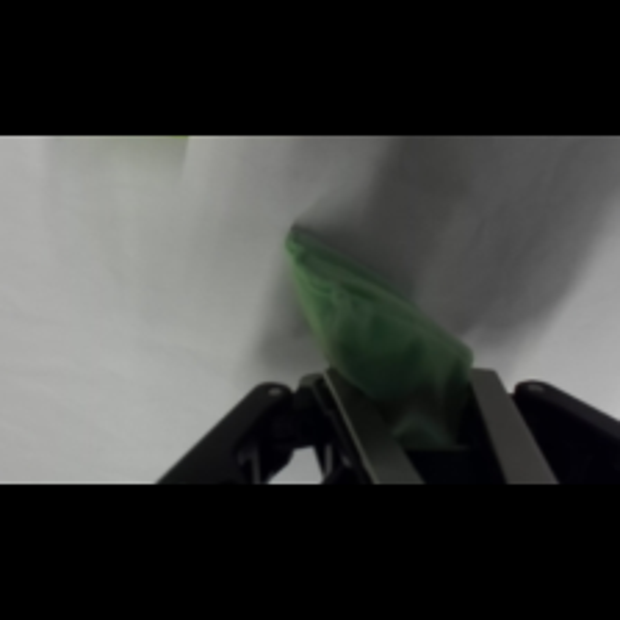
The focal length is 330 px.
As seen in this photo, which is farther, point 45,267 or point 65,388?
point 65,388

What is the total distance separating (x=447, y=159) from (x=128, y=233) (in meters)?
0.143

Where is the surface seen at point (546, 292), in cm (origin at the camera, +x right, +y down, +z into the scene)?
(11.3, -1.1, 16.0)

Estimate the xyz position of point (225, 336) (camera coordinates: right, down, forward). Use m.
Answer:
(-0.045, 0.012, 0.175)

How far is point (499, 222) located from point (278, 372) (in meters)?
0.129

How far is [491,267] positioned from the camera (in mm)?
156

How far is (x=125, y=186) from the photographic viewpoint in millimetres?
145

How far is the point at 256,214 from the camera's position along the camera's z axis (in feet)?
0.487

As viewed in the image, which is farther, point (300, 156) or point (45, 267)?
point (45, 267)

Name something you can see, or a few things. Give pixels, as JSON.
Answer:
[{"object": "green triangle", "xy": [372, 325]}]

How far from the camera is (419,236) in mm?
151

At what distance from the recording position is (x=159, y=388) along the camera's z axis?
0.190 m

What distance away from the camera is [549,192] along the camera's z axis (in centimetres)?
14.2

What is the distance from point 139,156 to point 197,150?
2.5 centimetres

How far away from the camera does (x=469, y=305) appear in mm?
164

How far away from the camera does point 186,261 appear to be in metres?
0.158

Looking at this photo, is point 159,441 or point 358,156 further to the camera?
point 159,441

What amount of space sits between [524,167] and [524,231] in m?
0.027
